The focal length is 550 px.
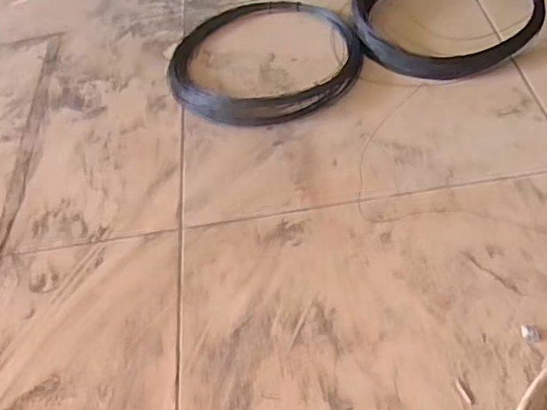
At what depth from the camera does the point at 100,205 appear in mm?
723

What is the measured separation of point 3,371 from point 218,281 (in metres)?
0.25

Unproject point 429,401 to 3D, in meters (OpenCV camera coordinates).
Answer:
(0.148, 0.186, 0.518)

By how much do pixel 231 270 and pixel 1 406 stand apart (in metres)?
0.28

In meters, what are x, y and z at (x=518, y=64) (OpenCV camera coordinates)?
(0.334, -0.190, 0.745)

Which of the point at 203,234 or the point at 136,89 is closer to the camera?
the point at 203,234

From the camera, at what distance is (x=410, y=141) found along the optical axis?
2.318 feet

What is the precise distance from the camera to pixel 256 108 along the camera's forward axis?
756 mm

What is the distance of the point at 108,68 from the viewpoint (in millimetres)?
885

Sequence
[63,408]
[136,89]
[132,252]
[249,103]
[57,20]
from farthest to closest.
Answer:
[57,20], [136,89], [249,103], [132,252], [63,408]

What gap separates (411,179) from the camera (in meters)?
0.67

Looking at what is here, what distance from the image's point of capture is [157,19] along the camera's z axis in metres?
0.94

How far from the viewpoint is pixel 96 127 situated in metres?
0.81

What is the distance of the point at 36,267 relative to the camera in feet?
2.23

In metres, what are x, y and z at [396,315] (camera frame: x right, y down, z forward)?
(0.129, 0.115, 0.573)

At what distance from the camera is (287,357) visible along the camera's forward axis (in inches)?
22.22

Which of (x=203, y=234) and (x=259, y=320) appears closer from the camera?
(x=259, y=320)

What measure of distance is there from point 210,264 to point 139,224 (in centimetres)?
11.7

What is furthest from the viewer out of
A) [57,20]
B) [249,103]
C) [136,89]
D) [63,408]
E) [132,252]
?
[57,20]

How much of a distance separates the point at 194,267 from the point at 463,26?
0.52 m

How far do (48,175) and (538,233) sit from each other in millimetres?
632

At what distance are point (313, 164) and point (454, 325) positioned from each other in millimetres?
267

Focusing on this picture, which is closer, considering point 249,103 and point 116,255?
point 116,255
